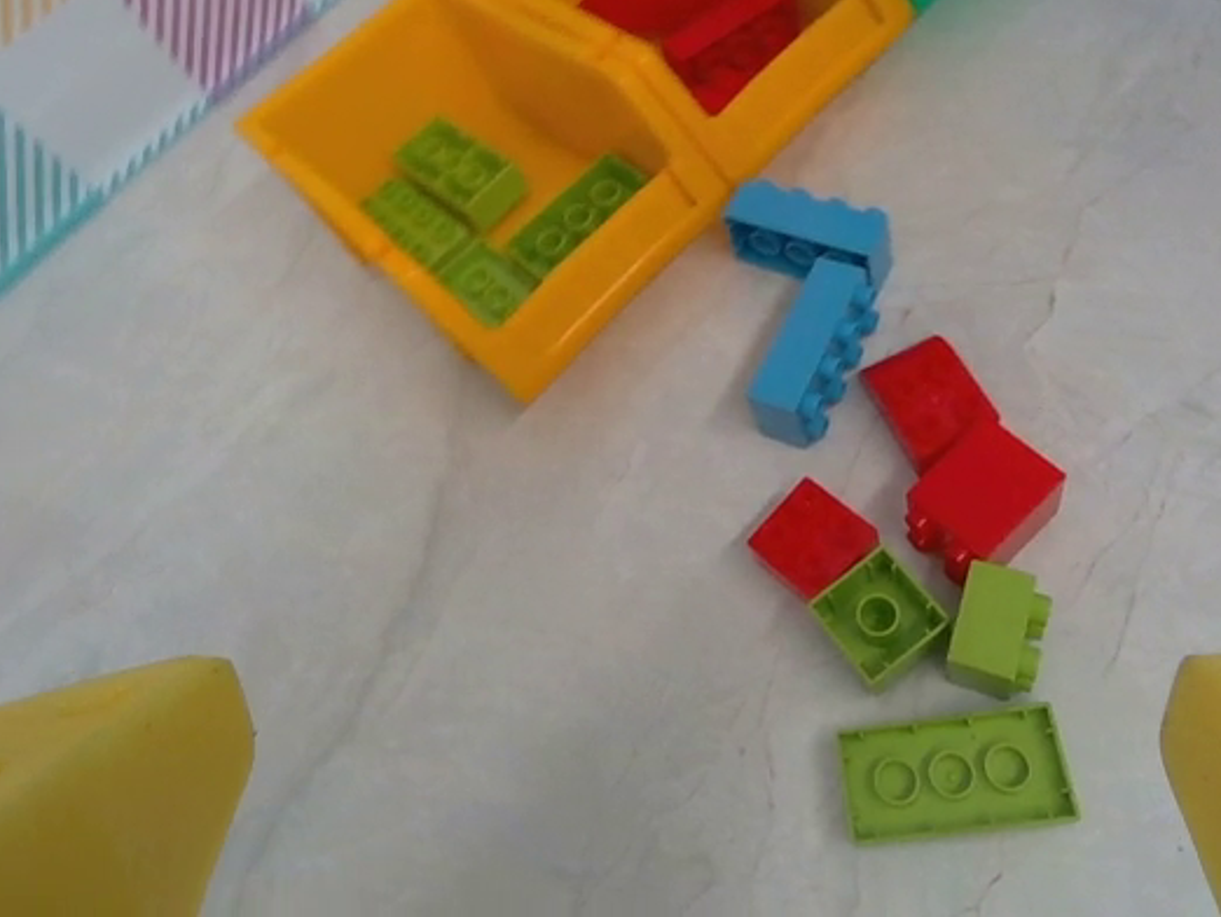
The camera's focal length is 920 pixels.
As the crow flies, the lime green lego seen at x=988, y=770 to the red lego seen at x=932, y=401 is 11.7 centimetres.
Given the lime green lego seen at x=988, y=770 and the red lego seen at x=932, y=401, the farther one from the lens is the red lego.
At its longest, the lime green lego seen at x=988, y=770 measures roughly 6.4 centimetres.
